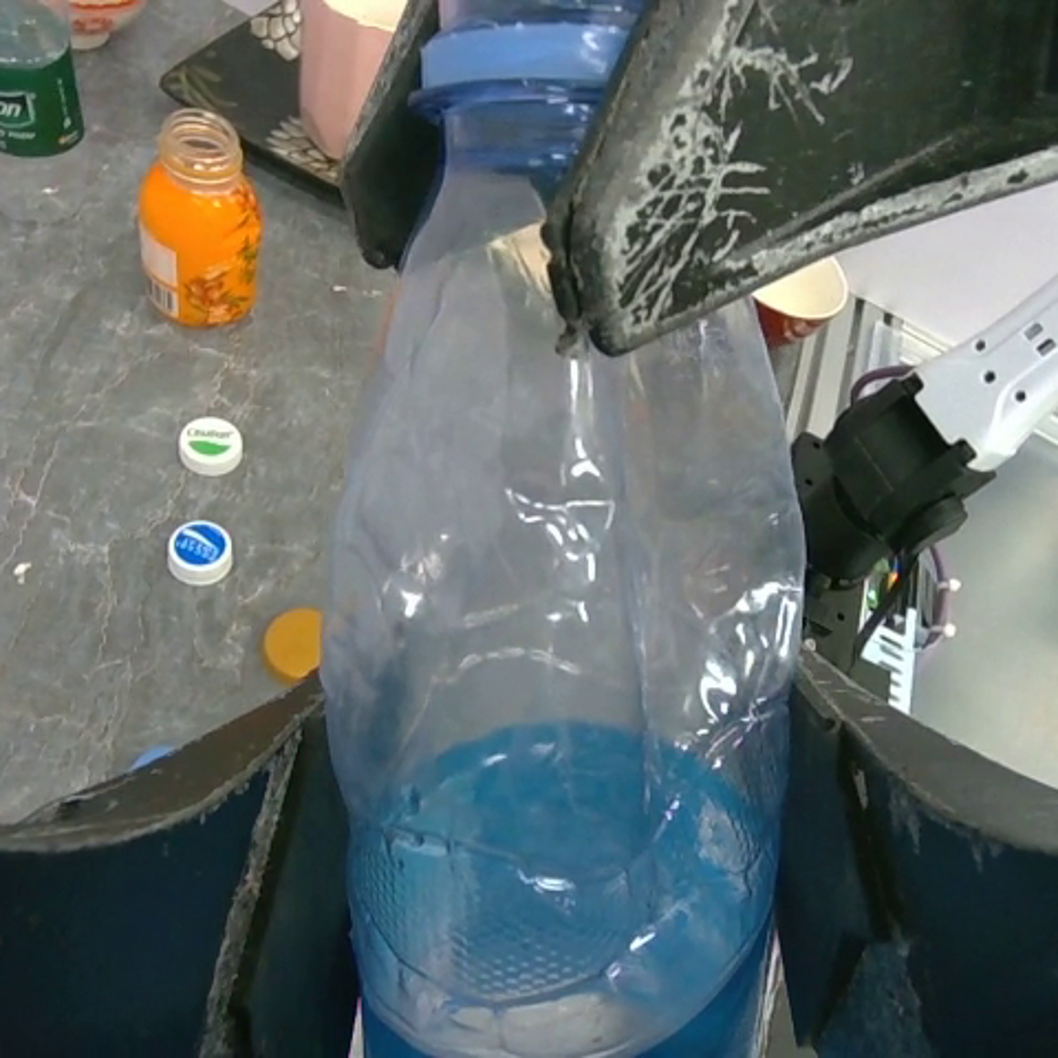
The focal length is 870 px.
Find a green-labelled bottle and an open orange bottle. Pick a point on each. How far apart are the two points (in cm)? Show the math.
Green-labelled bottle: pixel (7, 76), depth ≈ 43.4 cm
Open orange bottle: pixel (201, 221), depth ≈ 46.1 cm
Gap in the image plane ≈ 10.9 cm
Depth gap = 46.1 - 43.4 = 2.7 cm
Total distance = √(gap in the image plane² + depth gap²) = √(10.9² + 2.7²) = 11.2 cm
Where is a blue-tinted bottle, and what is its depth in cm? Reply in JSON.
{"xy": [574, 508], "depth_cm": 8.7}
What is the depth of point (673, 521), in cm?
9.3
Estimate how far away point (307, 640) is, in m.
0.431
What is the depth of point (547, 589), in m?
0.087
